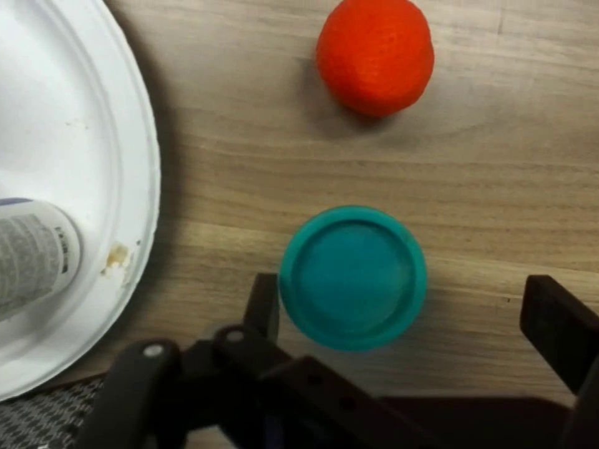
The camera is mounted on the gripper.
**Question:** To bring the white plate at pixel (35, 126) to the middle of the view, should the image content be dragged left or right?
**Answer:** right

**Question:** Which way should the white plate at pixel (35, 126) slide to get farther from the centre of the photo, left or right?
**Answer:** left

